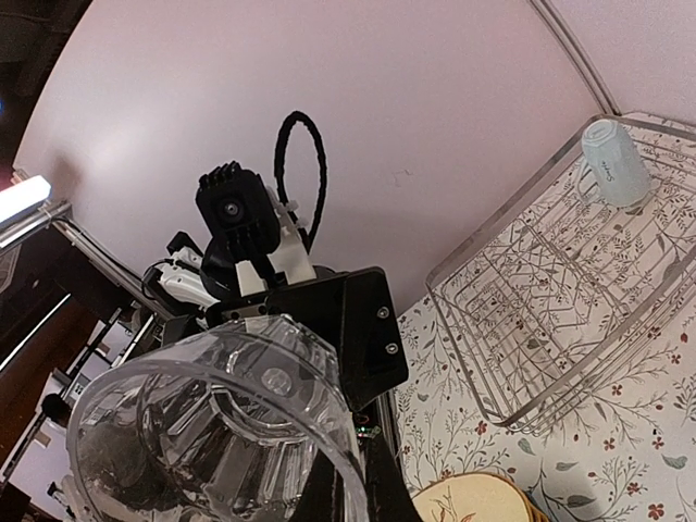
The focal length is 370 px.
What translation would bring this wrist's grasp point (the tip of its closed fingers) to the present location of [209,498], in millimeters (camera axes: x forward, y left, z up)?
(5, 48, -27)

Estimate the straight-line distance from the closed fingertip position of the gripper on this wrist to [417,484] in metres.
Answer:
0.441

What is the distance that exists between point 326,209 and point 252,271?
508mm

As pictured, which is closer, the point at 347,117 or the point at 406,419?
the point at 406,419

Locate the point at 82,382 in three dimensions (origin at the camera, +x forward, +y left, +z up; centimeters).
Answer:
(284.4, 262.1, -120.7)

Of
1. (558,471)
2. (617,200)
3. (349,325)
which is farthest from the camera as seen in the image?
(617,200)

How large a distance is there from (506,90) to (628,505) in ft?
2.242

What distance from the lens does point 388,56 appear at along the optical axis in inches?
23.35

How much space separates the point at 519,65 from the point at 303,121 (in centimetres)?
43.0

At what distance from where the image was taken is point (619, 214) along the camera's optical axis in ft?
1.510

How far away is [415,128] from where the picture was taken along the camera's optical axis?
0.655 m

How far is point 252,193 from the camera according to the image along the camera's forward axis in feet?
0.618

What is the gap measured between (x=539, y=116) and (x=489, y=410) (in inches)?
22.19

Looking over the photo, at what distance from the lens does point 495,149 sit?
0.673 meters

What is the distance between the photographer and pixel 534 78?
0.610m

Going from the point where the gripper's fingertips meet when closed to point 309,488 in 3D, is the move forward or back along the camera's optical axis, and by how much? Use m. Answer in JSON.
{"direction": "back", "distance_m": 0.027}

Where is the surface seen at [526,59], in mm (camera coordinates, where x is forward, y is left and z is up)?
(593, -345, 388)

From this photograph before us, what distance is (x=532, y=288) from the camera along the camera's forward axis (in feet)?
1.723

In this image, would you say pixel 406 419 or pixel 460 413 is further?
pixel 406 419

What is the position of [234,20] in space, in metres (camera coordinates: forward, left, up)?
(0.548, 0.206, 0.427)

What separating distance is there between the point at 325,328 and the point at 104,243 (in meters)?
0.753

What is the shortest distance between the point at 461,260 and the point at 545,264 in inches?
8.37

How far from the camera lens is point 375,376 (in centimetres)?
17.6

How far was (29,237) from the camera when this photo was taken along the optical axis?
55.9cm

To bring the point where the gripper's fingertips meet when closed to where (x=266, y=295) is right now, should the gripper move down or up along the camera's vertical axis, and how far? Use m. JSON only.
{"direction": "up", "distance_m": 0.031}

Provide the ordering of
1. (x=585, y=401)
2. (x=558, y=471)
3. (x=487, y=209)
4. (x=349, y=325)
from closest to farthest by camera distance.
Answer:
(x=349, y=325) → (x=558, y=471) → (x=585, y=401) → (x=487, y=209)
